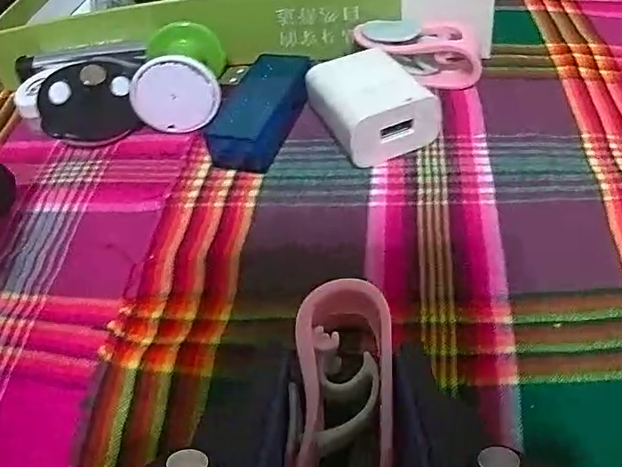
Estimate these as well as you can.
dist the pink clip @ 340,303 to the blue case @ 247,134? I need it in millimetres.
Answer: Straight line: 75 millimetres.
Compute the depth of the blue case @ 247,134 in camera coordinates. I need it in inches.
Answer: 6.8 inches from the camera.
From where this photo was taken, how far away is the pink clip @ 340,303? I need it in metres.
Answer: Looks like 0.123 metres.
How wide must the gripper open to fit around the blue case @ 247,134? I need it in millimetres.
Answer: I'd say 25 millimetres.
